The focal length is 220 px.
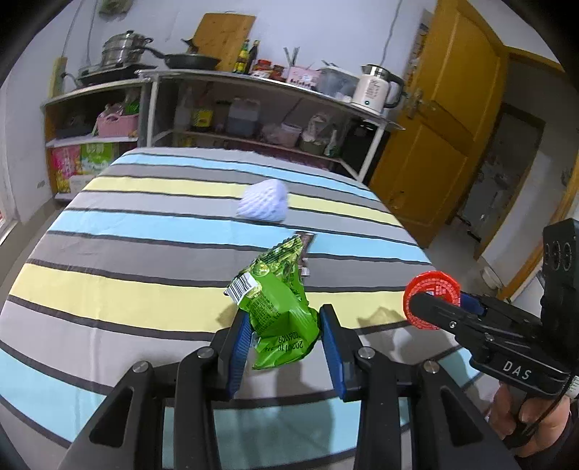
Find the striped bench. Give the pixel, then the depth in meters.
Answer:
(126, 289), 0.153 meters

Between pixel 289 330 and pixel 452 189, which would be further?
pixel 452 189

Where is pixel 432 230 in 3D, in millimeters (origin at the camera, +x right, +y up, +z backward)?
(1121, 173, -1449)

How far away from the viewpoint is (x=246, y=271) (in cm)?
12.1

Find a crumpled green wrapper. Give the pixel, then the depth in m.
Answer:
(276, 302), 0.109 m

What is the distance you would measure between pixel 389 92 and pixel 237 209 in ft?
3.16

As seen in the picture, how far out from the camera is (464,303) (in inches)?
5.64

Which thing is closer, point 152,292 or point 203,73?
point 152,292

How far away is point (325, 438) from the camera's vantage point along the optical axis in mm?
111

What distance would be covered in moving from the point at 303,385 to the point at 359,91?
3.455 feet

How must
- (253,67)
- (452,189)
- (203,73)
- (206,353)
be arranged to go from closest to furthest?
(206,353) < (203,73) < (253,67) < (452,189)

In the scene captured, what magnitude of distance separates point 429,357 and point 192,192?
14.42 inches

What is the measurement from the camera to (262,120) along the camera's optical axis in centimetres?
112.1

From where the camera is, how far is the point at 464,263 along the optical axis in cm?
172.6

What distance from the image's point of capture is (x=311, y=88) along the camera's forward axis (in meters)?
0.82

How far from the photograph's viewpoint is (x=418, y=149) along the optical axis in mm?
987

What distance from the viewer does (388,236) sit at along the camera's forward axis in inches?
14.05

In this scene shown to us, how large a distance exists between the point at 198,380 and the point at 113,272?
0.544ft

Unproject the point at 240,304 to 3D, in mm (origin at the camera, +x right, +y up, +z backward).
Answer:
(-25, -27, -113)
